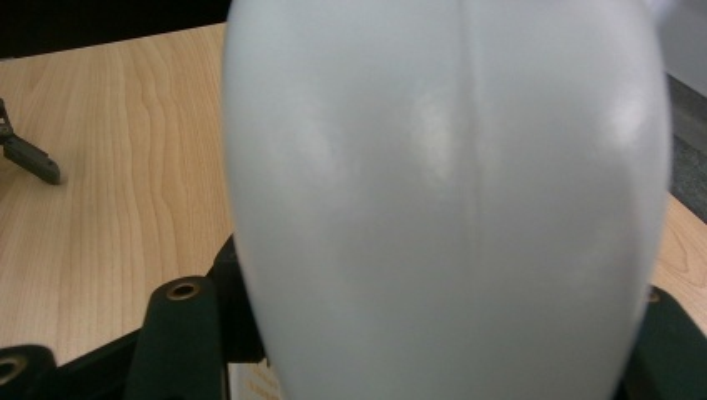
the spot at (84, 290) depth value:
23.7 centimetres
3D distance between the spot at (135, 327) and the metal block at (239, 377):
Not in view
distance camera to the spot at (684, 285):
23.6 centimetres
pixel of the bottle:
(451, 200)
